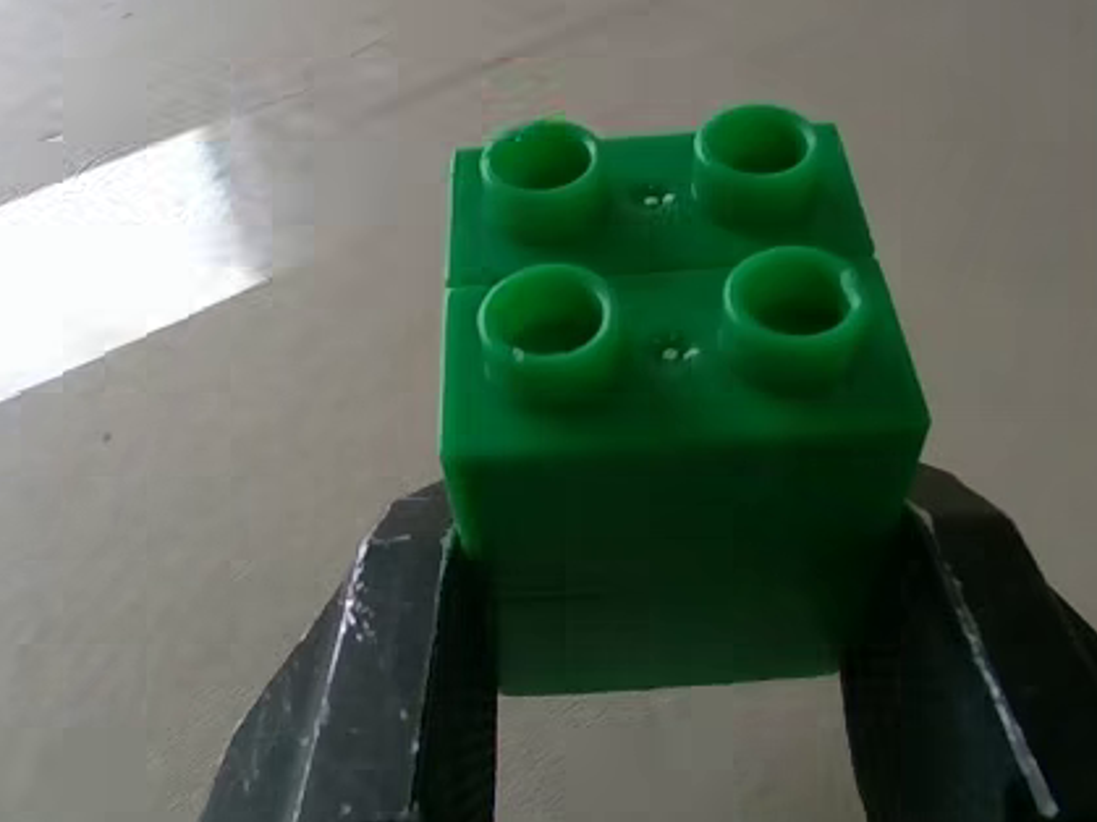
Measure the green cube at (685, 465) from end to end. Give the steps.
True size ~ 4.5 cm
Opposite edges: (664, 140), (700, 680)
Size in the image = sqrt((700 - 664)**2 + (680 - 140)**2) = 541 px
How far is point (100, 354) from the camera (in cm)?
15.7
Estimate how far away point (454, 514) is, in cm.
7.6
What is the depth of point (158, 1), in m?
0.24
